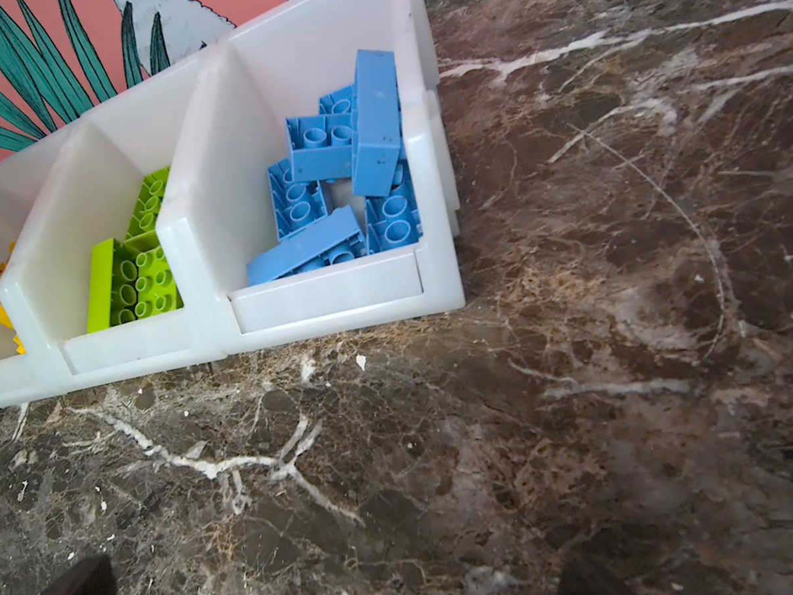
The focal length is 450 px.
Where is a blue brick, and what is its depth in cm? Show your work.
Pixel: (304, 252)
Opposite edges: (252, 260), (360, 228)
Span in pixels = √((360 − 252)² + (260 − 228)²) = 113 px
Real span ≈ 6.0 cm
Distance = focal length × real span ÷ span in pixels = 450 × 6.0 ÷ 113 = 23.9 cm
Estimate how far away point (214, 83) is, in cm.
25.2
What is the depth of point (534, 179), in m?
0.23
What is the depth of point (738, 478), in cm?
14.3
